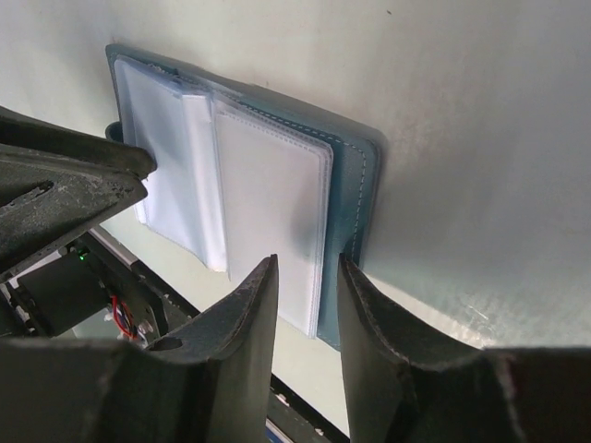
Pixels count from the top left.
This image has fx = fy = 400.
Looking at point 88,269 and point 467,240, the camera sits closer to point 467,240.
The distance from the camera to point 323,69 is 5 inches.
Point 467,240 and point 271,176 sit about 3 inches from each other.
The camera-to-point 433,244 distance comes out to 5 inches.
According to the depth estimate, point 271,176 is 6 inches from the camera.
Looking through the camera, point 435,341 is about 3 inches away.
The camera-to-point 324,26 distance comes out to 5 inches.
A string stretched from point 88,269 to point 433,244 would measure 14 inches.
